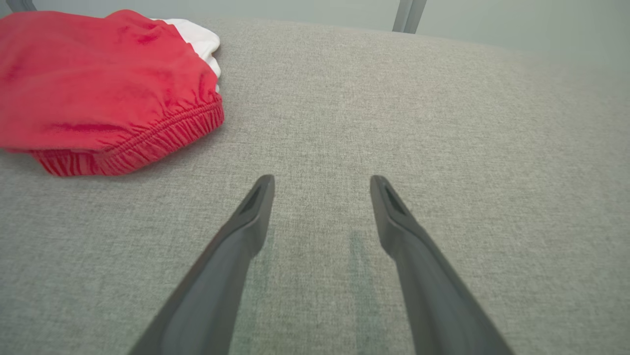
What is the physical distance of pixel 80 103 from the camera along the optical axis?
0.12 metres

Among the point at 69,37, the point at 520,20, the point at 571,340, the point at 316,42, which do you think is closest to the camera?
the point at 571,340

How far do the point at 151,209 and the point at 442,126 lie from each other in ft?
0.67

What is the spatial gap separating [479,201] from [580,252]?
0.205 feet

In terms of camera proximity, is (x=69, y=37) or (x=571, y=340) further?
(x=69, y=37)

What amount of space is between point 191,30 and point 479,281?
32.6cm

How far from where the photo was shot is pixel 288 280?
0.12 meters

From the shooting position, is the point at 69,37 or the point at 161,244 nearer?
the point at 161,244

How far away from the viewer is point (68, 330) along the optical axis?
0.10m

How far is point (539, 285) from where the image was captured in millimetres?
120

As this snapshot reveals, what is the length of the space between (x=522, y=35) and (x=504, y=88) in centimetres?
61.7

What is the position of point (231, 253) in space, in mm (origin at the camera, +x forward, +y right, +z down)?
(70, -24, 24)

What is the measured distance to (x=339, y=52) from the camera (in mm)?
260

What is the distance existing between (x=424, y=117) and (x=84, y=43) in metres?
0.28

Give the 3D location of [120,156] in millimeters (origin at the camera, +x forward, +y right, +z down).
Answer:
(122, -100, -7)

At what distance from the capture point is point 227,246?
71mm

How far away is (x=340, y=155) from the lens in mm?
161

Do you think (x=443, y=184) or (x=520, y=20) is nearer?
(x=443, y=184)

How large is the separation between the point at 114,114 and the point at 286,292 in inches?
4.99

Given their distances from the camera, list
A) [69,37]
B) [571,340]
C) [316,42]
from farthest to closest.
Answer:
[316,42] > [69,37] > [571,340]

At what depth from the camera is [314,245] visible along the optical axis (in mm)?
125

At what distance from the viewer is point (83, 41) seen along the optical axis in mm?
187

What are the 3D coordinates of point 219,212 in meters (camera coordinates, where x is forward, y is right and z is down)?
(0.131, -0.052, 0.023)
